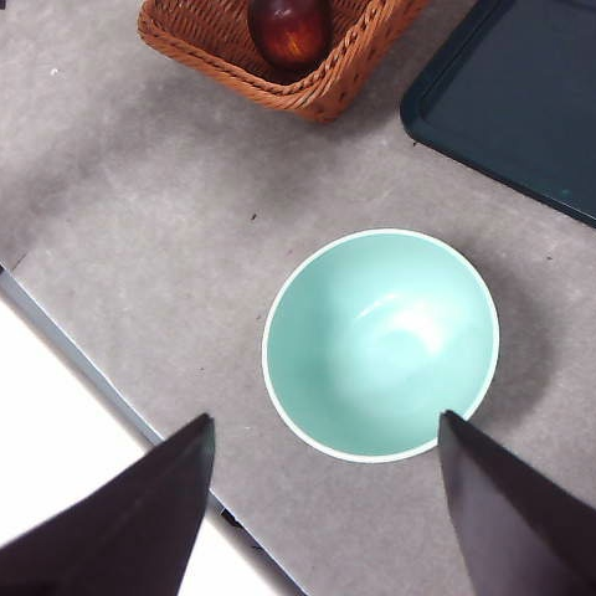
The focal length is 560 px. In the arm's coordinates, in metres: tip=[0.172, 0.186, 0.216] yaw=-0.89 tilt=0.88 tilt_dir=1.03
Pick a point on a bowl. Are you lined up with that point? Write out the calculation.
Bowl: pixel (379, 344)
Spot straight below the gripper: (467, 508)
Error right in the picture ≈ -0.041 m
Error up in the picture ≈ 0.092 m
Picture right, in the arm's axes = (cos(yaw), sin(yaw)) = (cos(-0.89), sin(-0.89)) = (0.629, -0.777)
Picture up, in the arm's axes = (-sin(yaw), cos(yaw)) = (0.777, 0.629)
Move = error right × picture right + error up × picture up = -0.041 × (0.629, -0.777) + 0.092 × (0.777, 0.629) = (0.046, 0.090) m
Target = tip + move = (0.172, 0.186) + (0.046, 0.090) = (0.218, 0.276) m
Distance to move = √(0.046² + 0.090²) = 0.101 m
Lined up (within 0.02 m)? 0.101 ≥ 0.02, so no
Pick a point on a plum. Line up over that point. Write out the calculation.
Plum: pixel (287, 27)
Spot straight below the gripper: (467, 508)
Error right in the picture ≈ -0.078 m
Error up in the picture ≈ 0.298 m
Picture right, in the arm's axes = (cos(yaw), sin(yaw)) = (cos(-0.89), sin(-0.89)) = (0.629, -0.777)
Picture up, in the arm's axes = (-sin(yaw), cos(yaw)) = (0.777, 0.629)
Move = error right × picture right + error up × picture up = -0.078 × (0.629, -0.777) + 0.298 × (0.777, 0.629) = (0.182, 0.248) m
Target = tip + move = (0.172, 0.186) + (0.182, 0.248) = (0.354, 0.434) m
Distance to move = √(0.182² + 0.248²) = 0.308 m
Lined up before the move (within 0.02 m)? 0.308 ≥ 0.02, so no
